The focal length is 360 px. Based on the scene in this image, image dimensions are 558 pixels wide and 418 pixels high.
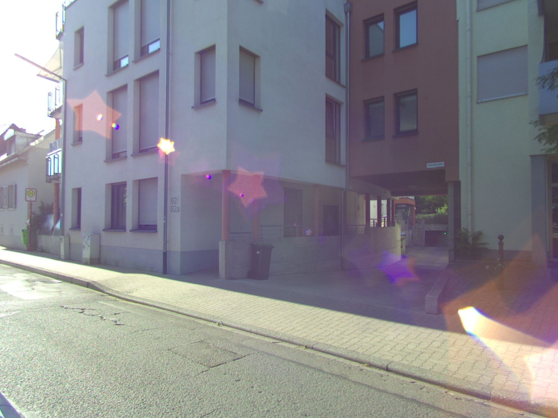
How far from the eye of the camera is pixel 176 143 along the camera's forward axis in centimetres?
1001

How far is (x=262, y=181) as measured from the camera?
9.94 m

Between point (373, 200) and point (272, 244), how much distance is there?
7701 millimetres

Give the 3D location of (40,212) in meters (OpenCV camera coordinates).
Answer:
(-12.18, 0.20, 18.34)

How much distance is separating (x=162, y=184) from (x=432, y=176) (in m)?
8.66

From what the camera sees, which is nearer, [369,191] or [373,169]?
[373,169]

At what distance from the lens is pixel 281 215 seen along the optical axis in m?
13.3

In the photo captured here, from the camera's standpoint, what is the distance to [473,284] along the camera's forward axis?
8.23m

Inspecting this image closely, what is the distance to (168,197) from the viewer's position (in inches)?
396

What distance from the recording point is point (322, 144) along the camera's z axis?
12364mm

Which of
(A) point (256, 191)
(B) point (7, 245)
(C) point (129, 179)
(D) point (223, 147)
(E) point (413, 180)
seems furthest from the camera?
(B) point (7, 245)

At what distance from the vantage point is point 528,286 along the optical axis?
7852 millimetres

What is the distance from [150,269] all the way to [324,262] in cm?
567

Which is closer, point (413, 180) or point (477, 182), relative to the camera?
point (477, 182)

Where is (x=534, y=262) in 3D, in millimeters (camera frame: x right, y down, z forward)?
(6466, 1326, 9249)

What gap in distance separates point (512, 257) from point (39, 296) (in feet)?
41.6

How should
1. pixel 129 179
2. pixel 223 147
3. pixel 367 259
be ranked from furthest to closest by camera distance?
pixel 367 259 → pixel 129 179 → pixel 223 147

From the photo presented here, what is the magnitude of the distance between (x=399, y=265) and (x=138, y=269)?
14780 mm

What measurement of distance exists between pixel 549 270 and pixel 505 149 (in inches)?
138

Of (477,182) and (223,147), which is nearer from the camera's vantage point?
(223,147)

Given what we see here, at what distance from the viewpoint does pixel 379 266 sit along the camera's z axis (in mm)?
16793

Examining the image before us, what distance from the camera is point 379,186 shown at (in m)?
14.7

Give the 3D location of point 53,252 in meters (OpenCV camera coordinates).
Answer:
(-10.10, 1.91, 16.08)
